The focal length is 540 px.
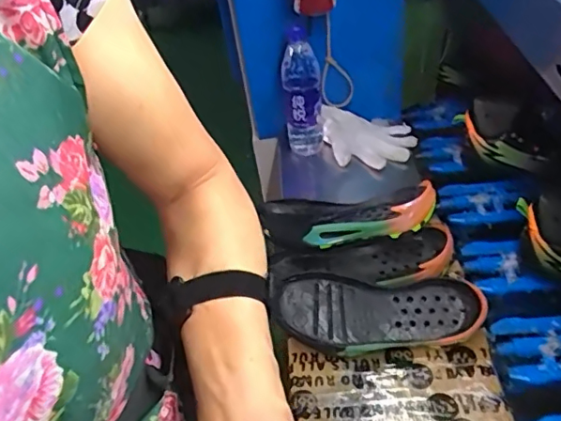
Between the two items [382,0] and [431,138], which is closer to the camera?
[382,0]

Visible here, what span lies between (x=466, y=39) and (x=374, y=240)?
48.8cm

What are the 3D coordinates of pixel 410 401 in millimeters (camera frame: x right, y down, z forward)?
(149, 218, 621)

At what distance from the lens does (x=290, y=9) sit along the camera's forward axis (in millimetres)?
858

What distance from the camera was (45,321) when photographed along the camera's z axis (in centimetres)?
21.7

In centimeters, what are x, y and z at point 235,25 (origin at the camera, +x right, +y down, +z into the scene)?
(-7.7, -31.8, 93.8)

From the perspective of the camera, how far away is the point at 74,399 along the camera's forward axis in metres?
0.24

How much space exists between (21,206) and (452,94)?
1021 millimetres

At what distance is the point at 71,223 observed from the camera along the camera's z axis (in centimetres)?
23.1

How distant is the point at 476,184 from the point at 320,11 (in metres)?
0.38

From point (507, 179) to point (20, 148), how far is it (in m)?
0.84

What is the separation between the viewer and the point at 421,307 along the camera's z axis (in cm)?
66.8

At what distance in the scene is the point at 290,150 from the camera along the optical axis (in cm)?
101.1

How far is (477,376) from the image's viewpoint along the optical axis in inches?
24.86

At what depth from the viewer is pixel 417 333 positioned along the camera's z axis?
65.9 cm

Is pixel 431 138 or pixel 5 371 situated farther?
pixel 431 138

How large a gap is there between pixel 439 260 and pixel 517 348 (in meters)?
0.14

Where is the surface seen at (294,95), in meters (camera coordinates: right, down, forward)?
(0.023, -0.192, 0.908)

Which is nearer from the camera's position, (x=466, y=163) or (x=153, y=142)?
(x=153, y=142)

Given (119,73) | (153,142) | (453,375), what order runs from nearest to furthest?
(119,73), (153,142), (453,375)

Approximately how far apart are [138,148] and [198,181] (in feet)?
0.20

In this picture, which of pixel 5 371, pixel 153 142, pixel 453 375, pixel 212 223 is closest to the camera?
pixel 5 371

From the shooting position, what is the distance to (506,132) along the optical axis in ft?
2.90
